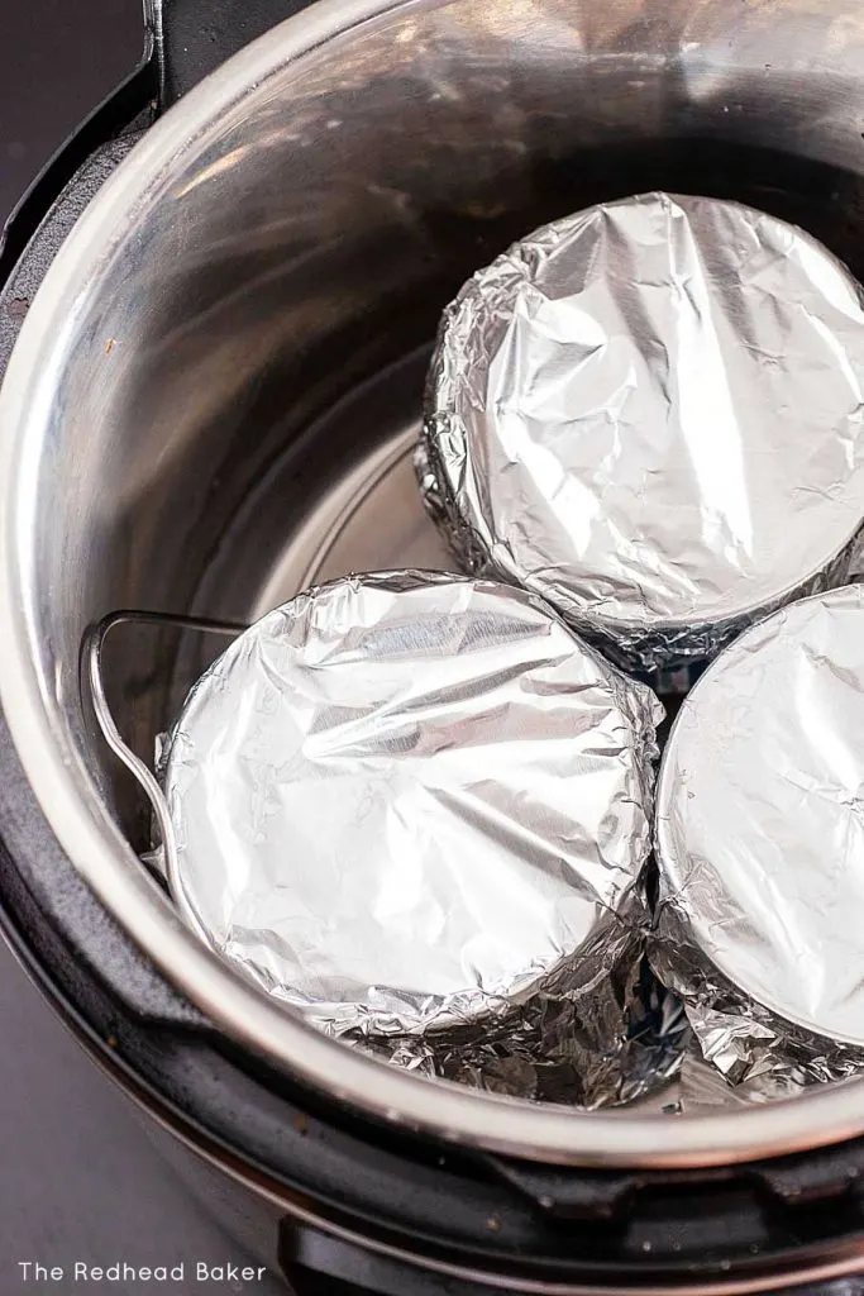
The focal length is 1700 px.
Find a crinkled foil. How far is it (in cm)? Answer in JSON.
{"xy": [428, 828], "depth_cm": 30.9}
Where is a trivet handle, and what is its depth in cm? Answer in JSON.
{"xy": [108, 716], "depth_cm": 32.0}
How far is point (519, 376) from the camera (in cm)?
35.6
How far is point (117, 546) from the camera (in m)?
0.356
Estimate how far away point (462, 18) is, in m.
0.346
